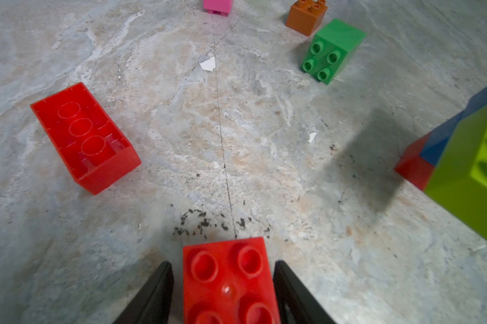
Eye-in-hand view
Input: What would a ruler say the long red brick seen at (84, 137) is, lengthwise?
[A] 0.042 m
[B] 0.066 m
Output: [B]
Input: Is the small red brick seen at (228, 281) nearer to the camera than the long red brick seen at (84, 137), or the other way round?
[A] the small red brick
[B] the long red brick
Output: [A]
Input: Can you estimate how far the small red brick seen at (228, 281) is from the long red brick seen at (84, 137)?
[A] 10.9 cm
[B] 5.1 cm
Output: [A]
